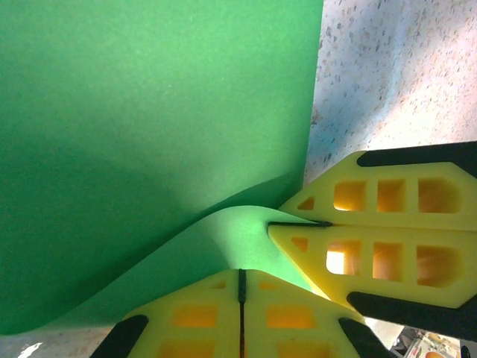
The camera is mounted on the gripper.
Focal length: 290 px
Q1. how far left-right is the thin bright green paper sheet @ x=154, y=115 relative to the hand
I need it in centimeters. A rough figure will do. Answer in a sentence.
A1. For the fingers to line up with the thin bright green paper sheet @ x=154, y=115, the hand should shift 2 cm left.

